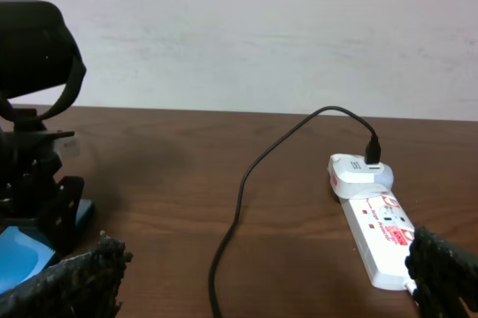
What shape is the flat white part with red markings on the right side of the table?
A long rectangle with rounded corners
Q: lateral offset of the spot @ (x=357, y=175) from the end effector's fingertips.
112 mm right
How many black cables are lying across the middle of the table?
There is one black cable.
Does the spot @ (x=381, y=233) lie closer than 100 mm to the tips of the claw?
No
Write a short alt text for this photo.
A black cable runs across a brown wooden table to a white device with red markings, with a black object at the left.
